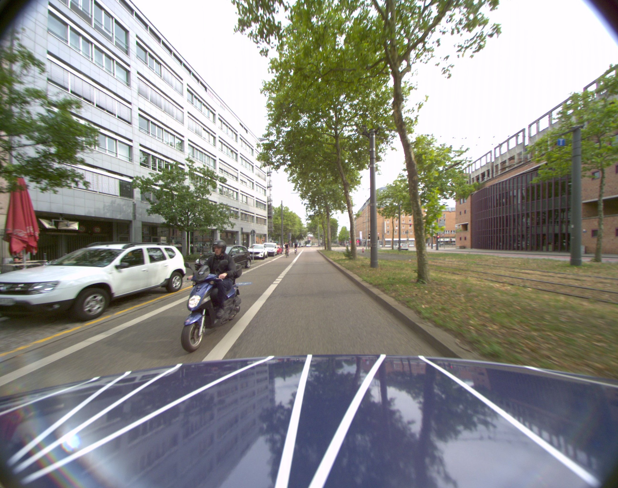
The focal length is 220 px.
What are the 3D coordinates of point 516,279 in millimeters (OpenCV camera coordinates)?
(8472, 1354, 8926)

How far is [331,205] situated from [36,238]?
109 feet

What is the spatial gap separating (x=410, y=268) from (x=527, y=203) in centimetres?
3393

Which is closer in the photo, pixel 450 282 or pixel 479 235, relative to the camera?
pixel 450 282

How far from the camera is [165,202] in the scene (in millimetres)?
18200

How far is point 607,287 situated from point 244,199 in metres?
39.4

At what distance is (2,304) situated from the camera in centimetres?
387

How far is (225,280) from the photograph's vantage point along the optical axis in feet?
13.4

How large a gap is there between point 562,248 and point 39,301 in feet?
157

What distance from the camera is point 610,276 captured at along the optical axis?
29.4 feet

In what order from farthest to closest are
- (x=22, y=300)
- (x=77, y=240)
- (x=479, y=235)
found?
(x=479, y=235)
(x=77, y=240)
(x=22, y=300)

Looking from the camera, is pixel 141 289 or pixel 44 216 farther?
pixel 44 216

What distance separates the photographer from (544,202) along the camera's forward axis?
30.4 m

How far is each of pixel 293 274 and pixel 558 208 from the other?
38.5m

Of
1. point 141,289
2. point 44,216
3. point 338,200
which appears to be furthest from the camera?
point 338,200

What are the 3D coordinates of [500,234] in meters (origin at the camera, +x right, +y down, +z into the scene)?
(32.00, -2.03, 36.58)

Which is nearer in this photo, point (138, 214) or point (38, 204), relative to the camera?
point (38, 204)

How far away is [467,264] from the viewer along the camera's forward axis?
1496 cm

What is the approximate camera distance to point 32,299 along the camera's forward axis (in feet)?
13.0

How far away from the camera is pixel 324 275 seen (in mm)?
10898

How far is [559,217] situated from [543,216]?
6.67m

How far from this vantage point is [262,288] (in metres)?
8.40

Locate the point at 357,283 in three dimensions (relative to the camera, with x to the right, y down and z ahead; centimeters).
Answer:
(175, 135, 797)
